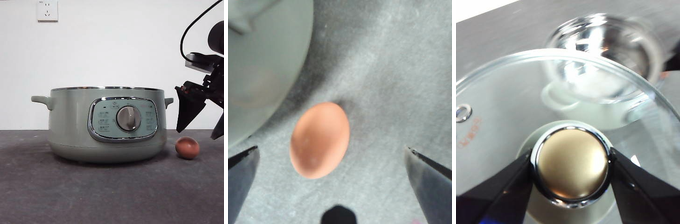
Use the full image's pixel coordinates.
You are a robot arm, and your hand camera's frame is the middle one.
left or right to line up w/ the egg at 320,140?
Hmm, left.

